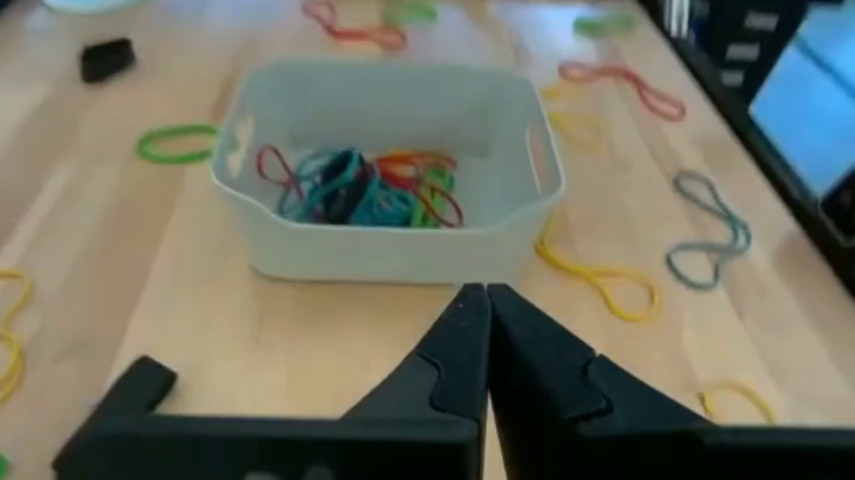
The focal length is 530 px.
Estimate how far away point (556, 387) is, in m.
0.064
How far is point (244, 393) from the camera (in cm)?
27.5
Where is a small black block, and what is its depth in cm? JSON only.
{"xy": [107, 59], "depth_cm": 45.7}
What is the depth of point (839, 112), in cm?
216.8
